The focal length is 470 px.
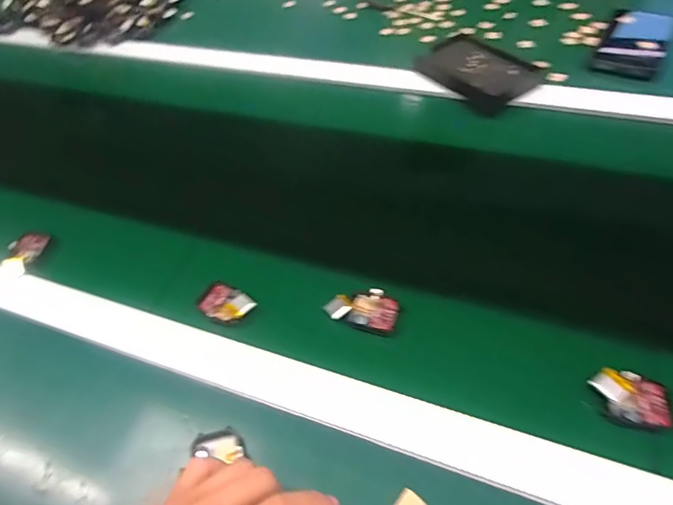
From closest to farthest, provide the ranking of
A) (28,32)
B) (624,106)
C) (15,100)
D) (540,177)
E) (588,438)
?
(588,438) → (624,106) → (540,177) → (28,32) → (15,100)

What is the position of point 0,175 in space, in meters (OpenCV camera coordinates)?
(-0.896, -0.204, 1.188)

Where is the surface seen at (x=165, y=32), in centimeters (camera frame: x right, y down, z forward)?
(-28.5, -36.5, 76.4)

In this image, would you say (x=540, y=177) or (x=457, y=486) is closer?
(x=457, y=486)

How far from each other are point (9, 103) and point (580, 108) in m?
1.203

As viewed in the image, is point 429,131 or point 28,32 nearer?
point 429,131

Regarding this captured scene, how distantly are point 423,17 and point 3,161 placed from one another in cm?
109.9

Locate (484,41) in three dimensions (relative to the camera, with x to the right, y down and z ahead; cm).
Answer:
(20.8, -30.0, 69.7)

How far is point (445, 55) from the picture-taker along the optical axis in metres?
0.649

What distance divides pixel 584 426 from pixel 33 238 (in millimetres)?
541

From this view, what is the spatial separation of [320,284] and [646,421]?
31.7 cm

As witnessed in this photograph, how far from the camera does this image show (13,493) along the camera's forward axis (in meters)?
0.337

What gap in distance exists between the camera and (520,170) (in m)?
0.712

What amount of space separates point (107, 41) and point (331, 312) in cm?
64.2

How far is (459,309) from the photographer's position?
17.62 inches

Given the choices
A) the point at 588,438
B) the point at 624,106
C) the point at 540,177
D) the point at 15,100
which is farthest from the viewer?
the point at 15,100

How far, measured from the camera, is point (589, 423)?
1.222ft

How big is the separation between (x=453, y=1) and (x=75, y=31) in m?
0.625

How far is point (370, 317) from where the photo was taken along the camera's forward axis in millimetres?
413

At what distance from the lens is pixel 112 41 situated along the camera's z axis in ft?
2.461

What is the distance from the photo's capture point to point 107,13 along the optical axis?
2.532 feet

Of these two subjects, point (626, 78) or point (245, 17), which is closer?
point (626, 78)

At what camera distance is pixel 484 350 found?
1.407 feet
